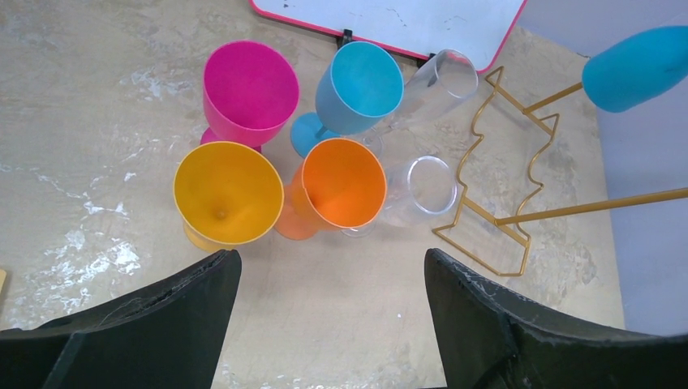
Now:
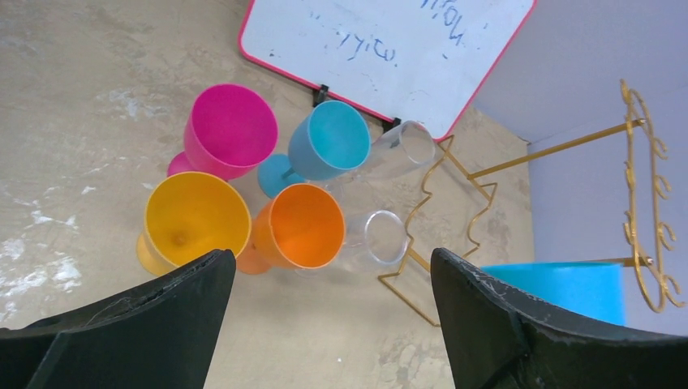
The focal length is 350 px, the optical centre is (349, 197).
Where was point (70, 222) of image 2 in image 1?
[119, 209]
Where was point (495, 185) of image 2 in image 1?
[556, 117]
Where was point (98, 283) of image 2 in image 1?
[155, 263]
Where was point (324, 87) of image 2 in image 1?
[348, 31]
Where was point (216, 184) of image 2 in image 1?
[241, 152]
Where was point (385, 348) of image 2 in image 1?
hidden
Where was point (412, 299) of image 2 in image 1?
[470, 249]
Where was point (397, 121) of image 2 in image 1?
[433, 56]
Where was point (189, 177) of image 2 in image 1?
[212, 148]
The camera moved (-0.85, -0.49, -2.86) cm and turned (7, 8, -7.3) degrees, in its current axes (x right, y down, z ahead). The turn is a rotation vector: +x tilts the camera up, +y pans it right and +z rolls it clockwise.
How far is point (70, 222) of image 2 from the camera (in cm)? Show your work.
In image 1: (119, 209)
Lens distortion: small
With the camera's turn undone = (119, 209) rotated by (-7, -8, 7.3) degrees = (37, 220)
Shift in x = 37 − 70 = -33 px
Pixels from centre = 37 − 349 = -312 px
Depth = (focal length × move right − pixels from centre × move ahead) ÷ shift = (350 × (-0.85) − (-312) × (-2.86)) ÷ (-33) = (-297.5 − 892.32) ÷ (-33) = -1189.82 ÷ (-33) = 36.1 cm
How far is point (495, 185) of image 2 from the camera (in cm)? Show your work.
In image 1: (556, 117)
Lens distortion: small
With the camera's turn undone = (556, 117) rotated by (-7, -8, 7.3) degrees = (497, 186)
Shift in x = 497 − 495 = 2 px, too small to triangulate
Depth ≈ 82.4 cm
